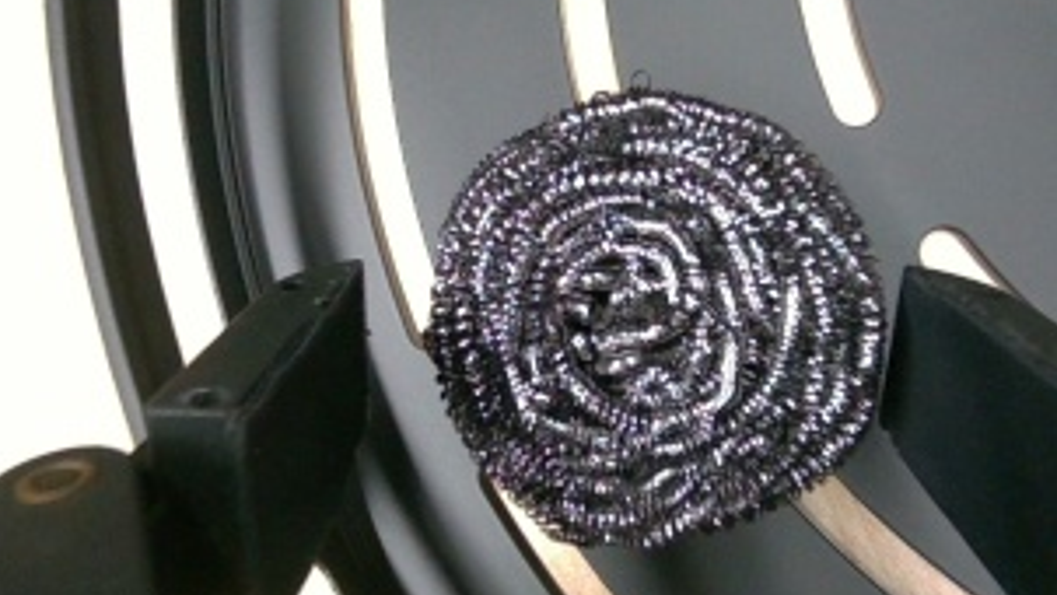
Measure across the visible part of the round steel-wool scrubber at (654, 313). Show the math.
True size ≈ 5.4 cm
Endpoints: (443, 389), (865, 238)
Size in the image = sqrt((865 - 443)^2 + (389 - 238)^2) = 448 px
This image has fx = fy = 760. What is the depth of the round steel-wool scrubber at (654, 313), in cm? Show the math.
Depth = focal length * true size / size in the image = 760 * 5.4 / 448 = 9.2 cm
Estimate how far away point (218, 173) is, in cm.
14.0
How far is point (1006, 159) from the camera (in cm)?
11.9
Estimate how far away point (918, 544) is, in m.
0.117
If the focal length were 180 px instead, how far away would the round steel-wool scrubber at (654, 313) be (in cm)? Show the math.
Depth = focal length * true size / size in the image = 180 * 5.4 / 448 = 2.2 cm
